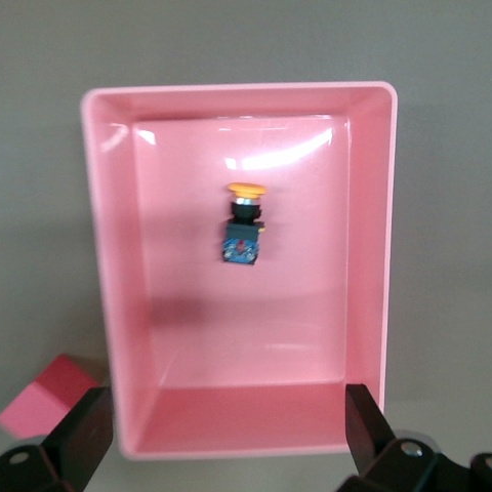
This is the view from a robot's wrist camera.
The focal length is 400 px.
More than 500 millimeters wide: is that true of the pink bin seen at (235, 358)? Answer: no
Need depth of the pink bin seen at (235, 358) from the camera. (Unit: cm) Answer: 44.8
